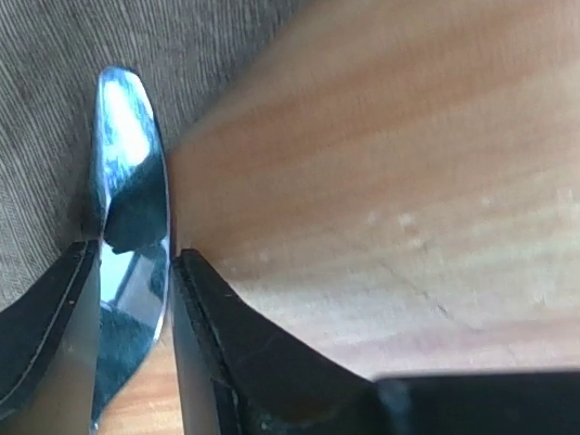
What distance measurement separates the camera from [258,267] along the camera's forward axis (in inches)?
5.70

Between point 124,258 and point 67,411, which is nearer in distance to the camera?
point 67,411

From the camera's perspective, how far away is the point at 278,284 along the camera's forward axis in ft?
0.480

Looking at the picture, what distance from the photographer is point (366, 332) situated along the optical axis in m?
0.146

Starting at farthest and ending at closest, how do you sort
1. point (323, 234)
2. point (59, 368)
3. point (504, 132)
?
point (323, 234), point (504, 132), point (59, 368)

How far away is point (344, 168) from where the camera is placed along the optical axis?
0.413 ft

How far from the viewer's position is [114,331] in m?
0.165

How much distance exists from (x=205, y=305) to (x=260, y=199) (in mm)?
33

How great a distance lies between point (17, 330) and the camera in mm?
91

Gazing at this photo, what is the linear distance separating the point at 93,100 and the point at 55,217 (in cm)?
3.5

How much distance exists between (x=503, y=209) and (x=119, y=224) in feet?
0.242

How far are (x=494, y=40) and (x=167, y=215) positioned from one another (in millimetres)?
69

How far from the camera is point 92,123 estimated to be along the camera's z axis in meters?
0.134

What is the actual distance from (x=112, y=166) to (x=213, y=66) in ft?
0.108

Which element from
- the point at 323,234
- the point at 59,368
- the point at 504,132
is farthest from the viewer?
the point at 323,234

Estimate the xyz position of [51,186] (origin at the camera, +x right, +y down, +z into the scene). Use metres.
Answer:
(-0.052, -0.007, 0.147)

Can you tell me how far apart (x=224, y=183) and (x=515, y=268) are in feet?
0.171

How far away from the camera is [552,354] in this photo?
0.136m

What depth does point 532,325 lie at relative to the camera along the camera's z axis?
13.4cm

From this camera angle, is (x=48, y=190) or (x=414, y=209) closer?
(x=414, y=209)

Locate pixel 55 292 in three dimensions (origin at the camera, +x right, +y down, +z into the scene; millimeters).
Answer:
(-37, 12, 107)

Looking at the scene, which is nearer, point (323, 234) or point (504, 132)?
point (504, 132)

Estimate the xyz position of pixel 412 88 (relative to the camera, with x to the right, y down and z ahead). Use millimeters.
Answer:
(18, -20, 114)
